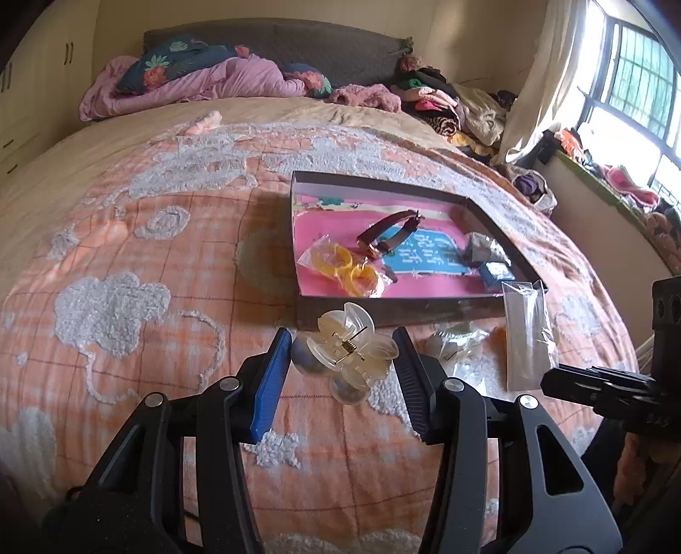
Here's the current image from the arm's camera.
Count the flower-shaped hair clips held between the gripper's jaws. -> One
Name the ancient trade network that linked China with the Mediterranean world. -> It was the Silk Road.
whether the small blue box at column 494, row 273 is farther from the viewer than the surface at column 514, row 93
Answer yes or no. -> No.
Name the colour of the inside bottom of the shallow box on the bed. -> Mostly pink
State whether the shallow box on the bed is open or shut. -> Open
